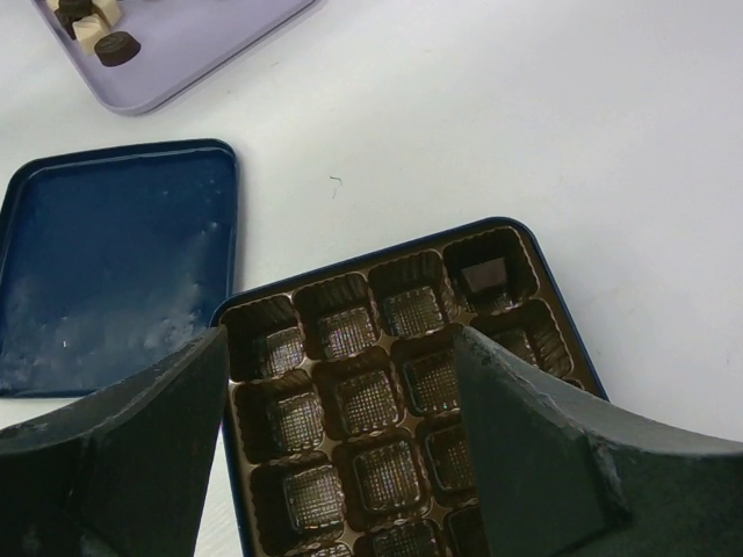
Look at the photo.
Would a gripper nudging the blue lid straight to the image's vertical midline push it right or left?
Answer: right
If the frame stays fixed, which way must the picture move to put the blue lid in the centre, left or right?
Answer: right
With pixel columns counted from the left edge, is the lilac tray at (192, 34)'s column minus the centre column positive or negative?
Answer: negative
